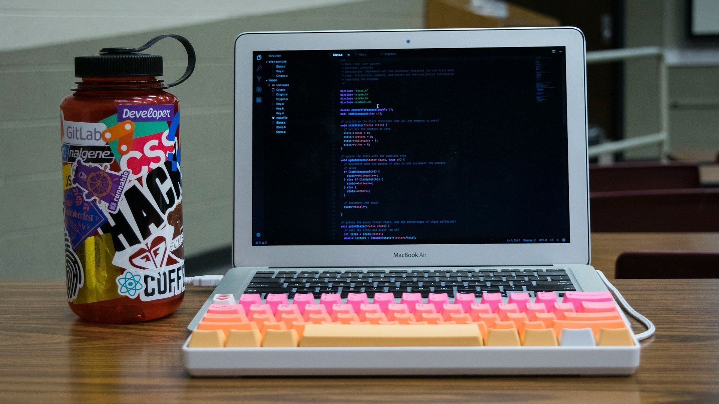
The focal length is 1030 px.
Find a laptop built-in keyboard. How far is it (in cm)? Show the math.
Location: (410, 282)
Edges: (249, 282), (572, 282)
Size in the image = 572 − 249 = 323 px
Real size ≈ 26.5 cm
Distance = focal length × real size / size in the image = 1030 × 26.5 / 323 = 84.5 cm
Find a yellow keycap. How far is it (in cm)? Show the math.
Location: (390, 336)
Edges: (303, 336), (479, 336)
Size in the image = 479 − 303 = 176 px
Real size ≈ 12.2 cm
Distance = focal length × real size / size in the image = 1030 × 12.2 / 176 = 71.4 cm
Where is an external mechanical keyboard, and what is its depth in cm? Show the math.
Location: (409, 326)
Edges: (193, 326), (628, 326)
Size in the image = 628 − 193 = 435 px
Real size ≈ 30.6 cm
Distance = focal length × real size / size in the image = 1030 × 30.6 / 435 = 72.5 cm
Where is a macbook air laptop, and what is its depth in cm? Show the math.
Location: (410, 162)
Edges: (234, 168), (585, 159)
Size in the image = √((585 − 234)² + (168 − 159)²) = 351 px
Real size ≈ 30.9 cm
Distance = focal length × real size / size in the image = 1030 × 30.9 / 351 = 90.7 cm
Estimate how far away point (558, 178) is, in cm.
90.4
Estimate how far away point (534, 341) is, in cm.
70.3
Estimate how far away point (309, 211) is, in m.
0.907
